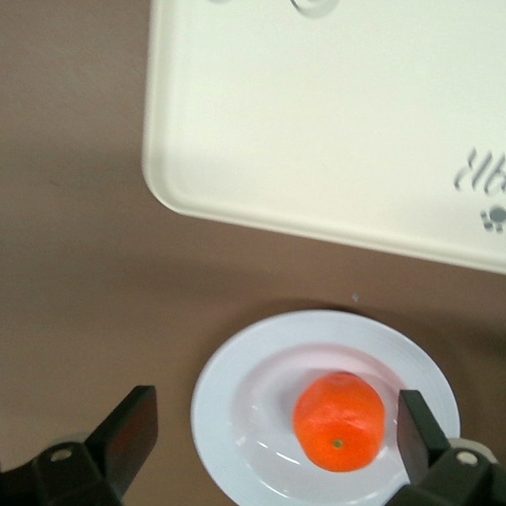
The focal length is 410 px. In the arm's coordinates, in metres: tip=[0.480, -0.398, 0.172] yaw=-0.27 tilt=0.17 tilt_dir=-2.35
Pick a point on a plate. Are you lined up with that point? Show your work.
Plate: pixel (250, 385)
Where the gripper would land: (309, 281)
Error right in the picture ≈ -0.050 m
Error up in the picture ≈ -0.088 m
Picture right, in the arm's axes = (cos(yaw), sin(yaw)) = (cos(-0.27), sin(-0.27)) = (0.964, -0.267)
Picture up, in the arm's axes = (-sin(yaw), cos(yaw)) = (0.267, 0.964)
Move = error right * picture right + error up * picture up = -0.050 * (0.964, -0.267) + (-0.088) * (0.267, 0.964) = (-0.072, -0.071) m
Goal = tip + move = (0.480, -0.398) + (-0.072, -0.071) = (0.408, -0.469) m
Length of the move = sqrt((-0.072)^2 + (-0.071)^2) = 0.101 m
Lined up (within 0.02 m)? 0.101 >= 0.02, so no
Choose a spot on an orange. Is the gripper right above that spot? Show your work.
Orange: pixel (338, 413)
Where the gripper would land: (309, 281)
Error right in the picture ≈ 0.025 m
Error up in the picture ≈ -0.086 m
Picture right, in the arm's axes = (cos(yaw), sin(yaw)) = (cos(-0.27), sin(-0.27)) = (0.964, -0.267)
Picture up, in the arm's axes = (-sin(yaw), cos(yaw)) = (0.267, 0.964)
Move = error right * picture right + error up * picture up = 0.025 * (0.964, -0.267) + (-0.086) * (0.267, 0.964) = (0.001, -0.090) m
Goal = tip + move = (0.480, -0.398) + (0.001, -0.090) = (0.481, -0.488) m
Length of the move = sqrt(0.001^2 + (-0.090)^2) = 0.090 m
Lined up (within 0.02 m)? 0.090 >= 0.02, so no
